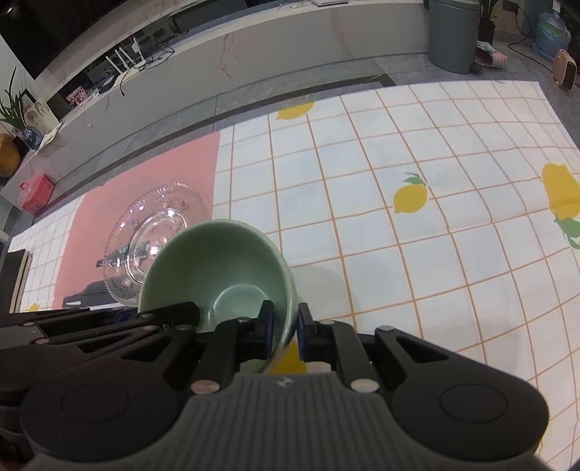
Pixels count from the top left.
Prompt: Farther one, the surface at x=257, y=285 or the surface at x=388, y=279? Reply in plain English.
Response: Comparing how far the surface at x=257, y=285 and the surface at x=388, y=279 are from the camera, the farther is the surface at x=388, y=279.

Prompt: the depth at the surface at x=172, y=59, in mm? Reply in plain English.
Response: From the lens, the surface at x=172, y=59 is about 970 mm away.

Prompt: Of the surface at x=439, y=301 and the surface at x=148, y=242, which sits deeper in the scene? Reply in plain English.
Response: From the camera's viewpoint, the farther of the surface at x=439, y=301 and the surface at x=148, y=242 is the surface at x=148, y=242.

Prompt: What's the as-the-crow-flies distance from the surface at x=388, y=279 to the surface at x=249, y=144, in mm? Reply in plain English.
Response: The segment joining the surface at x=388, y=279 and the surface at x=249, y=144 has a length of 230 mm.

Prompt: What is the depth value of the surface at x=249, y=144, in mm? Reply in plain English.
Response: Relative to the camera, the surface at x=249, y=144 sits at a depth of 321 mm.

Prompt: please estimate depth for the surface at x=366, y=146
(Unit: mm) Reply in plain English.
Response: Looking through the camera, the surface at x=366, y=146 is about 273 mm away.

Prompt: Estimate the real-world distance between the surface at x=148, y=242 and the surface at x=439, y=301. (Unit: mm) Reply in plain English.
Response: The direct distance between the surface at x=148, y=242 and the surface at x=439, y=301 works out to 305 mm.

